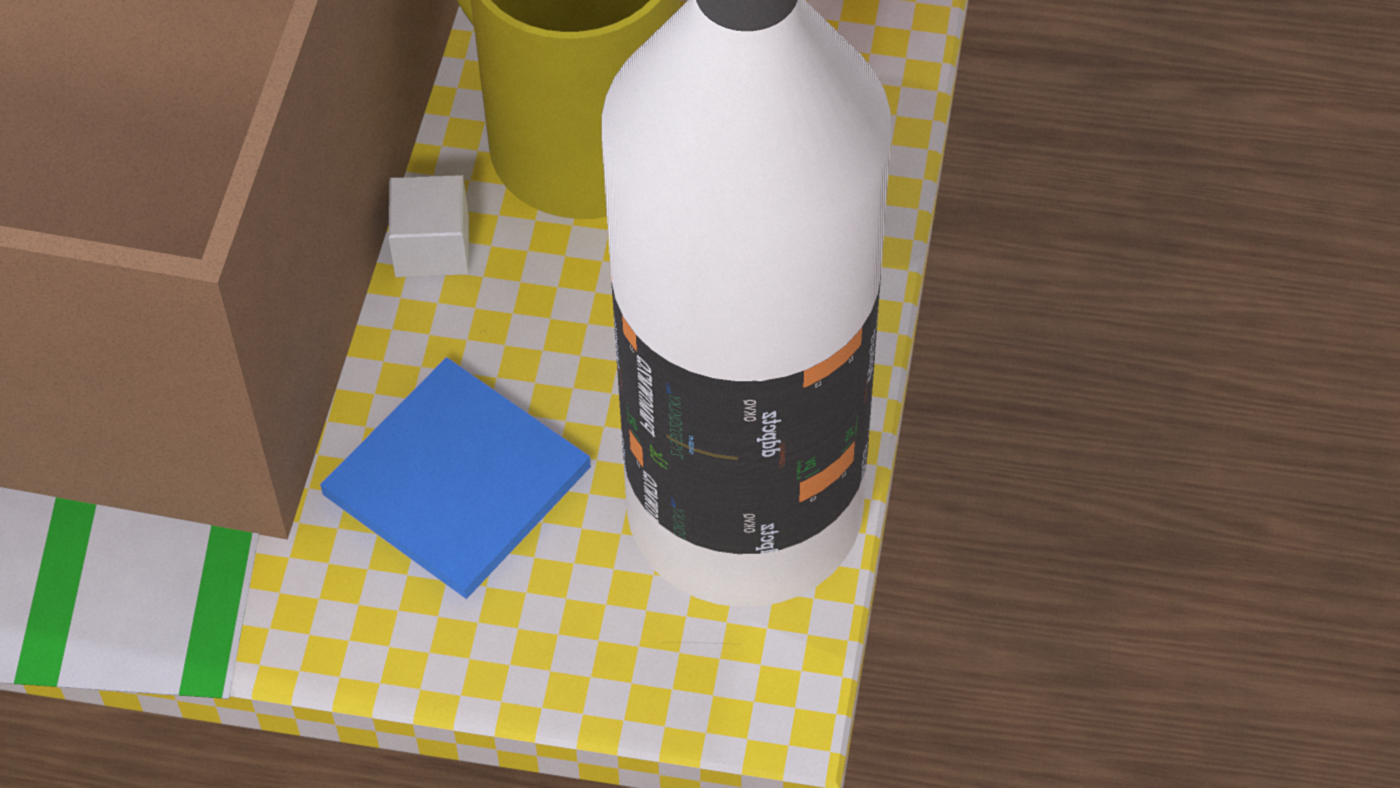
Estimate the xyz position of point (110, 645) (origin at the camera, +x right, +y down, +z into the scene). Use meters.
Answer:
(-0.213, 0.091, 1.054)

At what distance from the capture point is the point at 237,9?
3.953ft

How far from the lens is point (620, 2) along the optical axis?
1.150 metres

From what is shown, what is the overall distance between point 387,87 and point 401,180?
38 mm

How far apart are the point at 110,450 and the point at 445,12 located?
0.817ft

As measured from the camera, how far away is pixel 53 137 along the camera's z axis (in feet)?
3.843

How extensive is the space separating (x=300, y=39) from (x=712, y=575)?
0.239 metres

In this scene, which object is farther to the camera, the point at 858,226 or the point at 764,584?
the point at 764,584

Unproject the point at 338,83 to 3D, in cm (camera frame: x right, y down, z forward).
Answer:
(-12.9, -11.1, 103.8)

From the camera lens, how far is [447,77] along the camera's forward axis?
118.9cm

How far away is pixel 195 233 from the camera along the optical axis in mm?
1146

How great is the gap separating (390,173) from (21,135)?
0.156m

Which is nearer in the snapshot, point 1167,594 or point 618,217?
point 618,217

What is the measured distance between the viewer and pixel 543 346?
44.09 inches

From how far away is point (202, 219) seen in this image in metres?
1.149

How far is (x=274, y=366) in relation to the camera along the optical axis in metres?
1.017
